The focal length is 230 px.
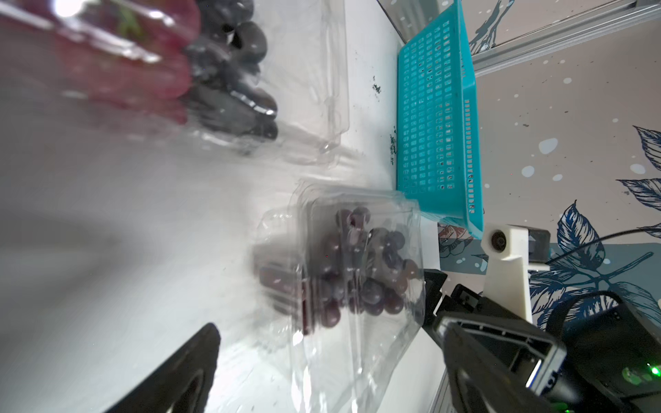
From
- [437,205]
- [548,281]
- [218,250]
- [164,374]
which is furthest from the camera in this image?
[548,281]

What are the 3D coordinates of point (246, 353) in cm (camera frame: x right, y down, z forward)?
(-5.6, 9.6, 15.6)

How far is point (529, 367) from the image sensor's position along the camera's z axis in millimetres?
166

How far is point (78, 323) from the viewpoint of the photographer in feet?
0.315

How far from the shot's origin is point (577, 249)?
0.479m

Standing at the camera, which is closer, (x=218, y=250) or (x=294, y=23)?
(x=218, y=250)

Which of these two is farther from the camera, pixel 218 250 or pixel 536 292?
pixel 536 292

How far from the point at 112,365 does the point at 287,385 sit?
4.77 inches

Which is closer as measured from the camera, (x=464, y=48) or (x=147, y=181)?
(x=147, y=181)

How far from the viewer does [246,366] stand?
156mm

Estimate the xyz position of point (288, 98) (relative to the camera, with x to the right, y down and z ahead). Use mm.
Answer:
(-35, -84, 200)

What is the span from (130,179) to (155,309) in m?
0.062

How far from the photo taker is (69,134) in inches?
3.78

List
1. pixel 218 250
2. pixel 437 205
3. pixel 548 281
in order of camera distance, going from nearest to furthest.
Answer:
pixel 218 250
pixel 437 205
pixel 548 281

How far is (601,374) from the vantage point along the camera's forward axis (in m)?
0.199

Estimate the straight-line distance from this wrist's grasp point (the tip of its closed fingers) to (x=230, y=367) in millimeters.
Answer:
94

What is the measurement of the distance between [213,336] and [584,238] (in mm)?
683

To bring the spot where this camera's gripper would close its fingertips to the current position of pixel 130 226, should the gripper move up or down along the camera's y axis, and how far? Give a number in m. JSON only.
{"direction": "up", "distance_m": 0.039}

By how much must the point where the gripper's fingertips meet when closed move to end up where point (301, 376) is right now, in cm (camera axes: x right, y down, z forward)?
(-2.3, 8.5, 9.7)

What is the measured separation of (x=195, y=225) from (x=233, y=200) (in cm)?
2.8

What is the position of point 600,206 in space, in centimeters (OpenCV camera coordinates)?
(53.8, 0.9, 46.0)

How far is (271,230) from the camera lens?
0.583ft

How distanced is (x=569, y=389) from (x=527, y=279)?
0.109m

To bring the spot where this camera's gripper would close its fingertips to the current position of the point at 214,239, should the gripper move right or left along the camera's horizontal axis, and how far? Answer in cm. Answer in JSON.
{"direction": "left", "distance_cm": 7.1}

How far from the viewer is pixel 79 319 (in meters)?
0.096

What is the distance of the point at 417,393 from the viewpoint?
41.6 centimetres

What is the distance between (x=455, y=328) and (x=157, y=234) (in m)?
0.143
